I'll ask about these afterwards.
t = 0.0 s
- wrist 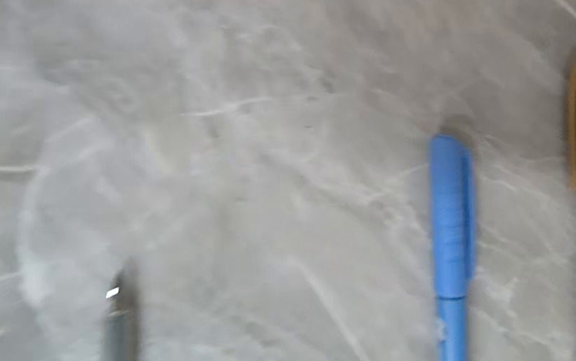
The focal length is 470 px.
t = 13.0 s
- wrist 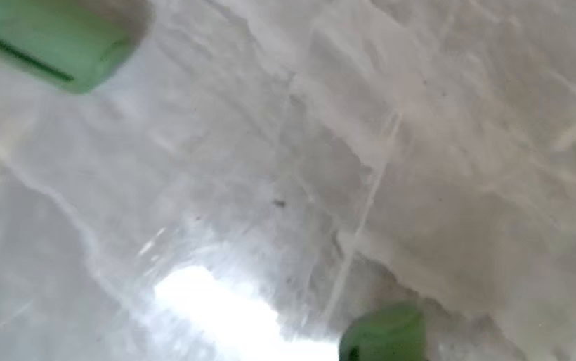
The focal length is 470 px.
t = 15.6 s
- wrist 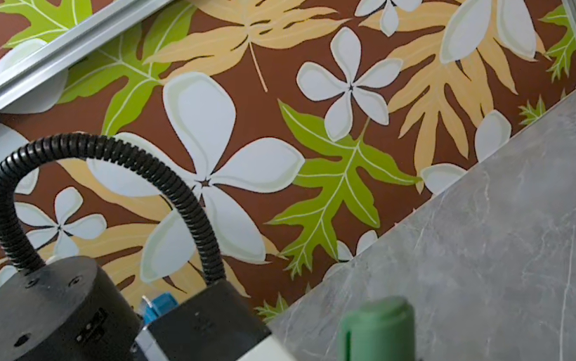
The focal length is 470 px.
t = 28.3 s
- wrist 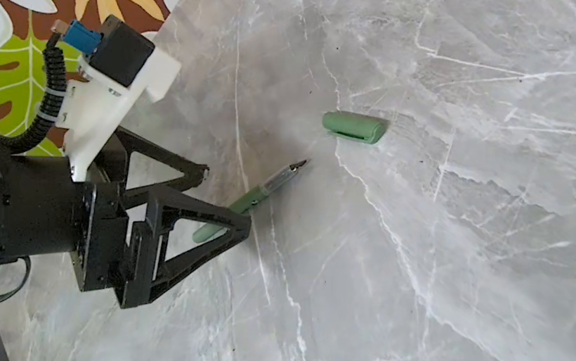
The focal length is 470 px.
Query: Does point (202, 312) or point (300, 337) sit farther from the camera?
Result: Point (202, 312).
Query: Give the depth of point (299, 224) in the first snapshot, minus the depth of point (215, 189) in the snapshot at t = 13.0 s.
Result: 8.6 cm.
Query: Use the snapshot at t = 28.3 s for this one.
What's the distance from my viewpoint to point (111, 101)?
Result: About 30.5 cm.
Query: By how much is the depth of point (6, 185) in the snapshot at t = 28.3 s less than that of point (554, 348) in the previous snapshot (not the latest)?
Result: 8.4 cm.
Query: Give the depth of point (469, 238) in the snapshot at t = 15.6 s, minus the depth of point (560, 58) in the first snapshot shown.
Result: 37.0 cm.
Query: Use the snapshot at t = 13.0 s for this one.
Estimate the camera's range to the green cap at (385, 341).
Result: About 8.9 cm.
